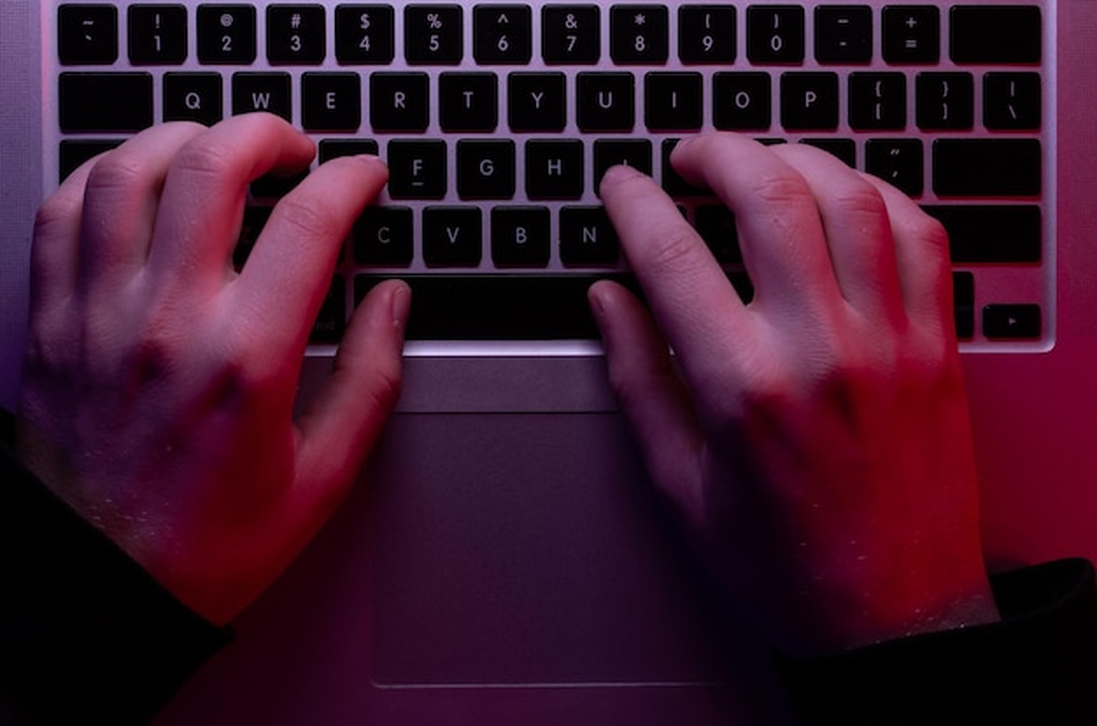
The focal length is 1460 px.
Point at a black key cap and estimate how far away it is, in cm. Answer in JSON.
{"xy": [992, 234], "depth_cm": 40.4}
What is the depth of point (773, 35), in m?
0.399
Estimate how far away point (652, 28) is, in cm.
39.8
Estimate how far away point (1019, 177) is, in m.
0.403
